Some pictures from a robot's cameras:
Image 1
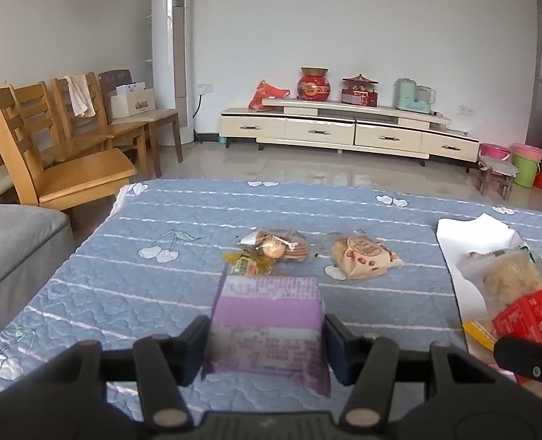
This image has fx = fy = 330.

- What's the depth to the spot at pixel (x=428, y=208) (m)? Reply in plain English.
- Around 0.61 m.
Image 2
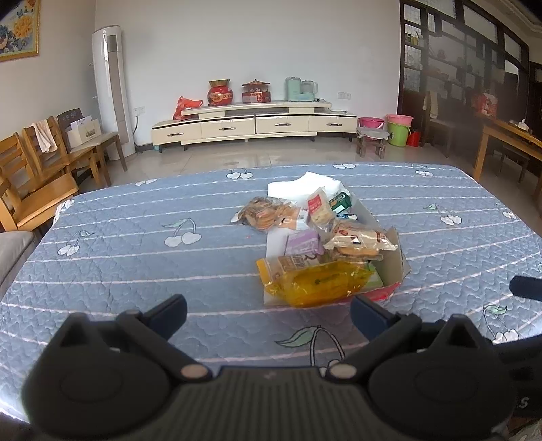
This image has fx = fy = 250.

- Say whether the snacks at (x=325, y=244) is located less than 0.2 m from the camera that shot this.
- No.
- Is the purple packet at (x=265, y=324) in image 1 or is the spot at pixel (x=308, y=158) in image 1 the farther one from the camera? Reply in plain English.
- The spot at pixel (x=308, y=158) in image 1 is further away.
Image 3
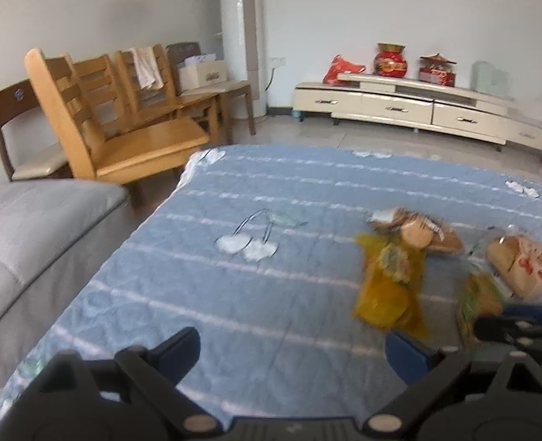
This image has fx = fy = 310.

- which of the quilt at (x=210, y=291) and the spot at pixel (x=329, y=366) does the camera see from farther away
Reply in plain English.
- It's the quilt at (x=210, y=291).
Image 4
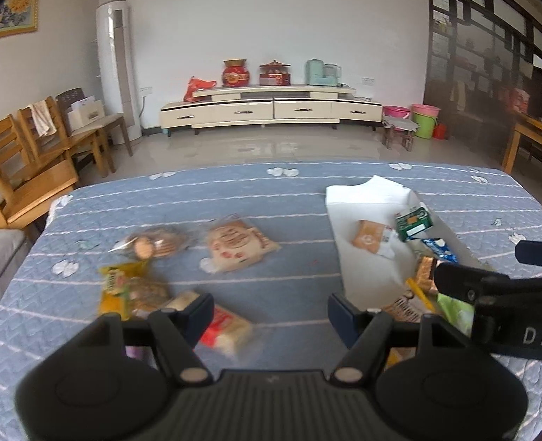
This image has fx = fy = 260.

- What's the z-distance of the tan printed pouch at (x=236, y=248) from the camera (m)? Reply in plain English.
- Roughly 0.30 m.
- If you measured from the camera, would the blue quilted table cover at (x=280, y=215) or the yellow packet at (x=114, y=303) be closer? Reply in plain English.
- The yellow packet, I think.
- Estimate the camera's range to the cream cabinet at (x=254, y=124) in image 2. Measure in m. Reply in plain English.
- Close to 2.40 m.
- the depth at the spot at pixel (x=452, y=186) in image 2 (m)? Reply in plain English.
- Maybe 0.60 m.
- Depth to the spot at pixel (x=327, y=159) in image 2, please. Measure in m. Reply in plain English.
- The camera is 2.15 m from the spot at pixel (x=327, y=159) in image 2.
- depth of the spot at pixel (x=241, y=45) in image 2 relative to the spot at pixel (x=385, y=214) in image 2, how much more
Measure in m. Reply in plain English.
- 1.60 m.
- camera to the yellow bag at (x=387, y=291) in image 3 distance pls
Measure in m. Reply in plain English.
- About 0.20 m from the camera.
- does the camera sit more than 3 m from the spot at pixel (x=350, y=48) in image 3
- No.
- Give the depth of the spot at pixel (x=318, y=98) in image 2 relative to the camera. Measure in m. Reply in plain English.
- It's roughly 2.46 m from the lens.
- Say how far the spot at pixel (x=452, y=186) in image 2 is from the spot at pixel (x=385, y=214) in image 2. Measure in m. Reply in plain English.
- ~0.35 m
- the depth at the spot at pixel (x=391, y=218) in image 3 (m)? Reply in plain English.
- I'd say 0.28 m.
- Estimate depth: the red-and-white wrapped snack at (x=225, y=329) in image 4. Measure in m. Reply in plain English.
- The depth is 0.23 m.
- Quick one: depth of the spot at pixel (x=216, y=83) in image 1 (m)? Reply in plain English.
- Approximately 2.77 m.
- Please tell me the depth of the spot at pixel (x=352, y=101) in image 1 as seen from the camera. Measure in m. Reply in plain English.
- About 2.48 m from the camera.
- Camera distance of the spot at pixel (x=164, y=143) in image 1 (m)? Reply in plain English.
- Roughly 2.79 m from the viewpoint.
